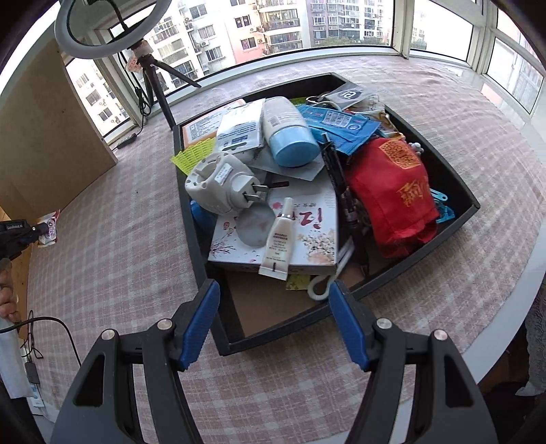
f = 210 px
Determine the distance from the surface at (397, 264) to the surface at (281, 49). Report lengths in cm. Leave out the unit. -> 59.9
Check: the surface at (277, 335) nearer than 7 cm to camera? -> No
Point to a small white tube. -> (278, 243)
Check whether the camera can see a red cloth pouch. -> Yes
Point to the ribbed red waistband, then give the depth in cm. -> Not in view
